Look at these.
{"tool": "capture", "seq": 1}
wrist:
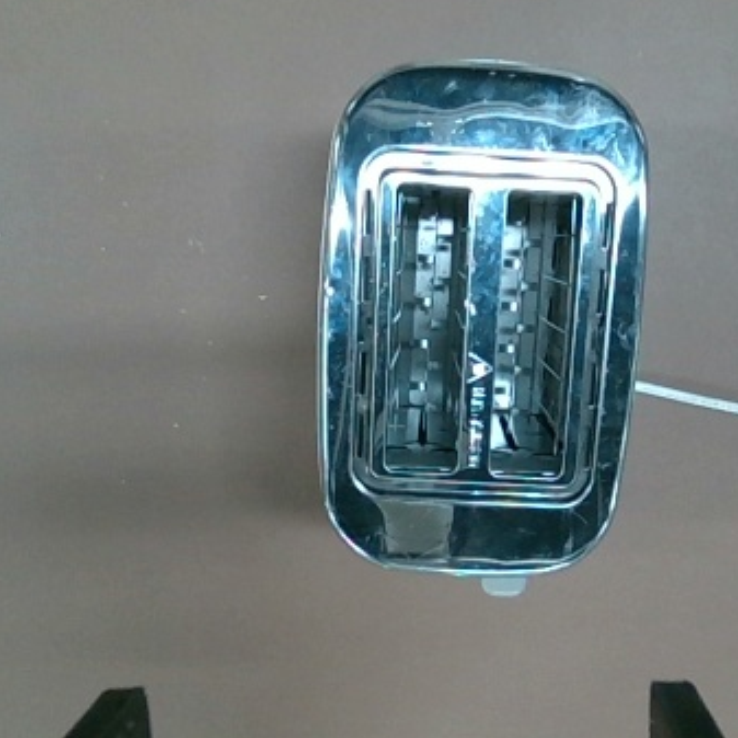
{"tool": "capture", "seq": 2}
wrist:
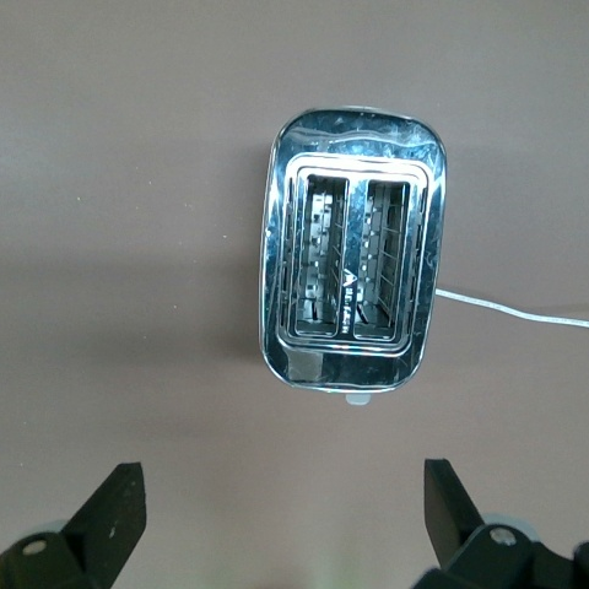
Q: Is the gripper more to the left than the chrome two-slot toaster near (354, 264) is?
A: yes
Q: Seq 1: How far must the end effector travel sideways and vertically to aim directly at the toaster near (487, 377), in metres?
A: right by 0.028 and up by 0.037
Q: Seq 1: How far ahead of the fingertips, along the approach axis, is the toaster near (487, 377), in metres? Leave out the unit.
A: 0.256
